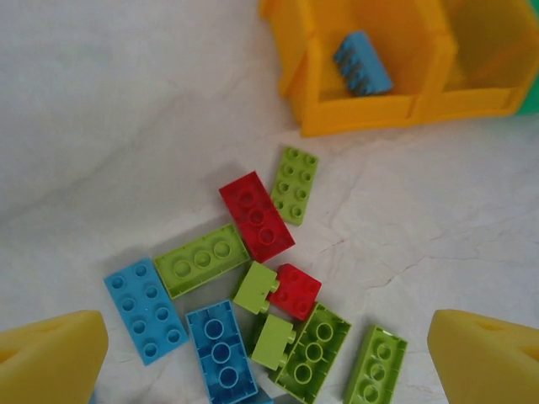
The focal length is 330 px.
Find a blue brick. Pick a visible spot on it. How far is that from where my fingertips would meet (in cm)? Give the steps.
Where the fingertips would meet: pixel (267, 328), depth ≈ 9.3 cm
Blue brick: pixel (361, 62), depth ≈ 30.1 cm
Ahead = object depth - fingertip depth = 30.1 - 9.3 = 20.8 cm
Right of the fingertips ≈ 8.8 cm
Down from the fingertips ≈ -16.4 cm
Distance = √(ahead² + right² + down²) = √(20.8² + 8.8² + (-16.4)²) = 27.9 cm
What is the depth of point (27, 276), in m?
0.222
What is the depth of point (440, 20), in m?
0.272
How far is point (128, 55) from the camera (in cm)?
28.4
